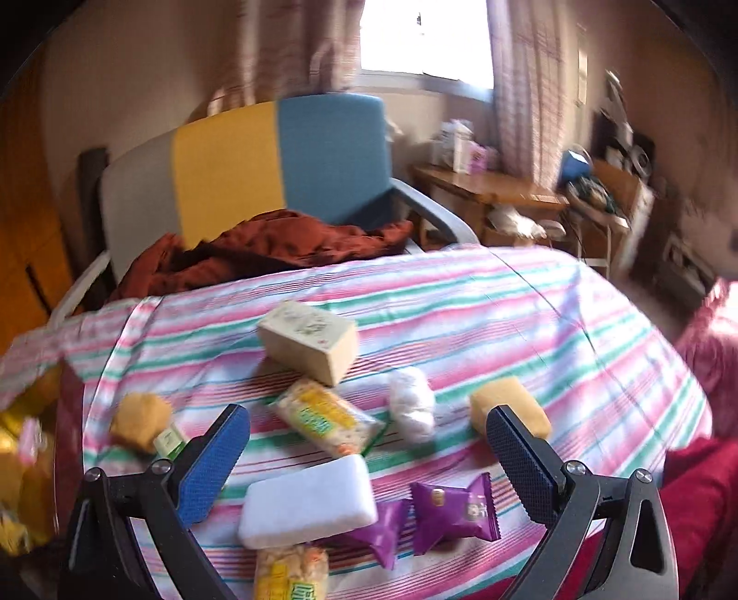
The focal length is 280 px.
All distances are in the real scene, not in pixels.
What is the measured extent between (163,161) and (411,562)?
1.177 metres

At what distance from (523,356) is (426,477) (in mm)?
195

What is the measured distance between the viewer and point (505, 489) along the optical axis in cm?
19.0

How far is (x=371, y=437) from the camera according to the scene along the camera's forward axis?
22.6 cm

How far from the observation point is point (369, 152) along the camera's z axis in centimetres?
85.6

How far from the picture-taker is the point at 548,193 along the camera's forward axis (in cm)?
95.3

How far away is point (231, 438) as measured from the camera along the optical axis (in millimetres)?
92

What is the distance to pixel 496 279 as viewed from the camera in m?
0.439

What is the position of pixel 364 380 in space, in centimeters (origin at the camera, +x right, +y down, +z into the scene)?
(-0.3, 6.0, 29.3)

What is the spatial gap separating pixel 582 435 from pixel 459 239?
1.678 feet

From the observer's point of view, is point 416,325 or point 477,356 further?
point 416,325

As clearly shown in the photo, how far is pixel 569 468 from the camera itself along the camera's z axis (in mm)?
61

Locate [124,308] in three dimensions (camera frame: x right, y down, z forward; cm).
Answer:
(-47.2, -2.9, 40.2)

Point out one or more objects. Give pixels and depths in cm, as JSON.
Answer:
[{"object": "grey-yellow-blue chair", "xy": [258, 156], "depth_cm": 76.9}]

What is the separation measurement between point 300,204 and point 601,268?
1890 mm

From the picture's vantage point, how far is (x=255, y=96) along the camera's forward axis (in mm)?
783

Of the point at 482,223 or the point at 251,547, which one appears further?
the point at 482,223

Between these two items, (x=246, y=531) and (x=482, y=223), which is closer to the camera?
(x=246, y=531)
